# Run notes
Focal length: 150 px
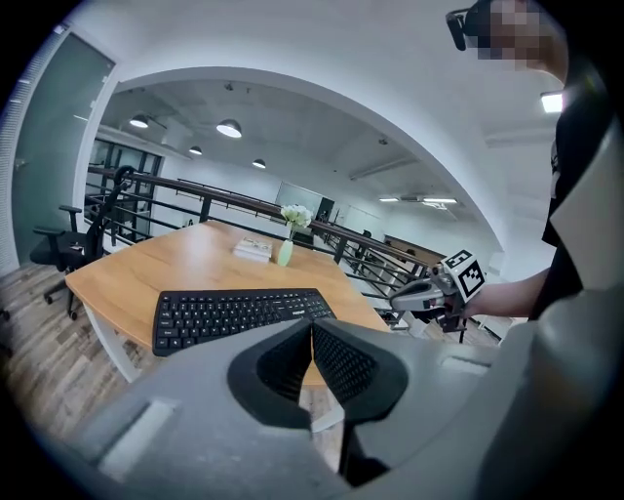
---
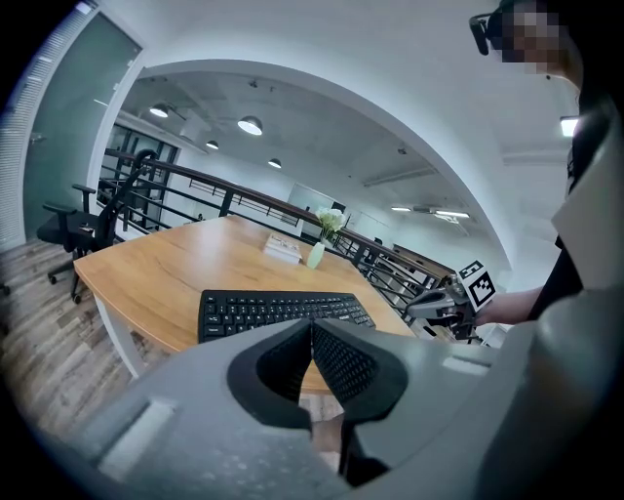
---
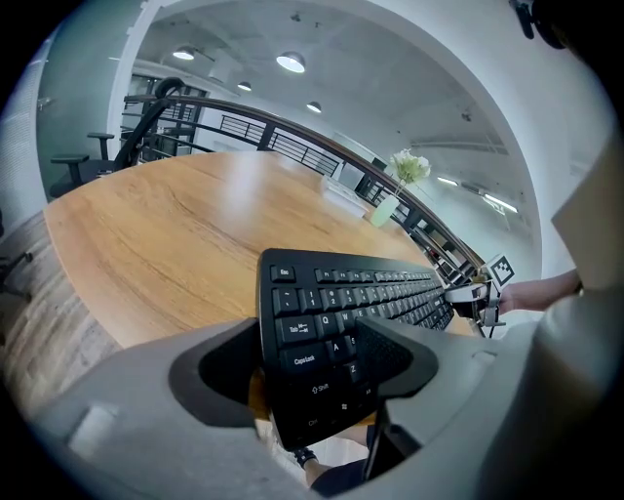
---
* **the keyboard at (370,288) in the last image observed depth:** 0.14 metres
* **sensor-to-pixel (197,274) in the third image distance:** 0.11 metres
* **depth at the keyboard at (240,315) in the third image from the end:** 0.29 metres
